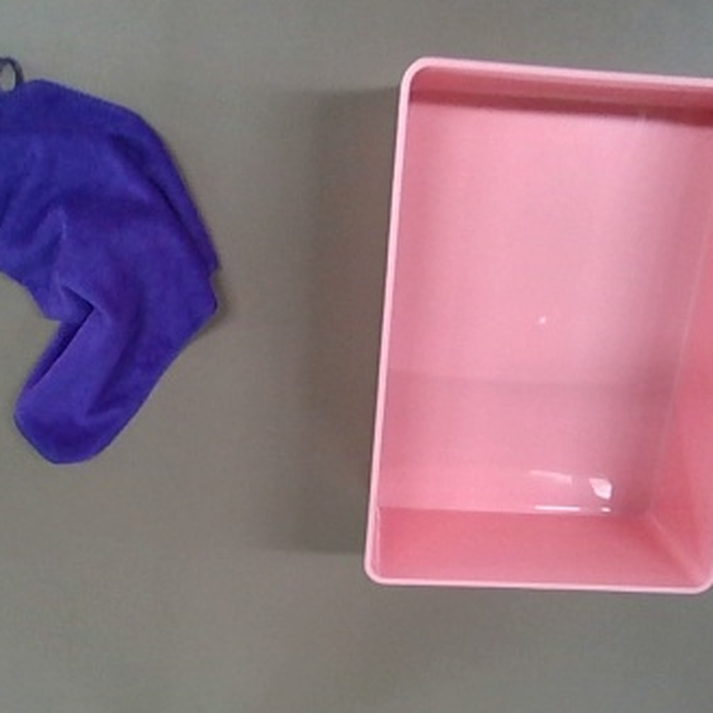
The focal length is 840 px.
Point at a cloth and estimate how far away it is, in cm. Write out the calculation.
Location: (59, 176)
Opposite edges: (20, 83), (140, 403)
Size in pixels = √((140 - 20)² + (403 - 83)²) = 342 px
Physical size ≈ 22.3 cm
Depth = focal length × physical size / size in pixels = 840 × 22.3 / 342 = 54.8 cm
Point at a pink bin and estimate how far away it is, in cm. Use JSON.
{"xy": [599, 226], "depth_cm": 57.1}
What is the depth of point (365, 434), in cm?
62.5
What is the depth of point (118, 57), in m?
0.529
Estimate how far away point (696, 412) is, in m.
0.586
